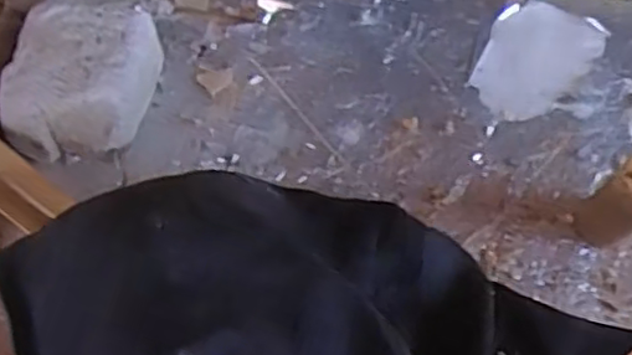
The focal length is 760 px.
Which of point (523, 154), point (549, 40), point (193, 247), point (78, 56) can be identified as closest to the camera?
point (193, 247)

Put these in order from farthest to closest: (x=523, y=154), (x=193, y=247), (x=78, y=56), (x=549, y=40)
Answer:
(x=549, y=40), (x=523, y=154), (x=78, y=56), (x=193, y=247)

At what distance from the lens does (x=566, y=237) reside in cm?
69.4

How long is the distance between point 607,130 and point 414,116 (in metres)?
0.181

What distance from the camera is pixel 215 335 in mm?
399

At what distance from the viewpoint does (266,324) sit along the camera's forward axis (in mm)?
421

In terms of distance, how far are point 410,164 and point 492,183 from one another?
2.96 inches

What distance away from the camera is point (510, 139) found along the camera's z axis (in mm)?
743

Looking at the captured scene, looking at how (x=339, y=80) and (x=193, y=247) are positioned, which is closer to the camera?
(x=193, y=247)

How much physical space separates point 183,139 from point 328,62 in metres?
0.172

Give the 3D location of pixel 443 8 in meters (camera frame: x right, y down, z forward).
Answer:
(0.131, -0.176, 0.833)

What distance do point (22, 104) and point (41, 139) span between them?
3.5 cm

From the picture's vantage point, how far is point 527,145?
740 mm

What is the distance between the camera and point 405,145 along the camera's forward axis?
2.416ft

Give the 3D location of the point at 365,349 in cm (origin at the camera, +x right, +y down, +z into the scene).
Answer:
(2.8, 9.9, 43.6)

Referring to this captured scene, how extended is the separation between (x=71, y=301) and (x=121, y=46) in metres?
0.306

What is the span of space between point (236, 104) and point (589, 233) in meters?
0.341

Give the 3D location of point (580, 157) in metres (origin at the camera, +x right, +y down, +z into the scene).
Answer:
(0.243, -0.017, 0.738)

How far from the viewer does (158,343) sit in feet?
1.300

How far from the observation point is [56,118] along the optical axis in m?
0.657

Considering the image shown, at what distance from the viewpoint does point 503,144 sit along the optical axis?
0.741 m

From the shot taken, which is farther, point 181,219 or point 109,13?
point 109,13

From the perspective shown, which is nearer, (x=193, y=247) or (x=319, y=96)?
(x=193, y=247)
